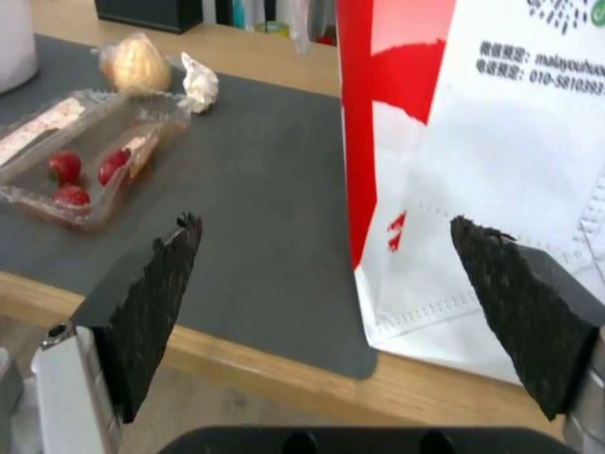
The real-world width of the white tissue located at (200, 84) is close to 5.1 cm.
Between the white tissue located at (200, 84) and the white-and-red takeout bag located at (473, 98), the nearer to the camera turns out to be the white-and-red takeout bag.
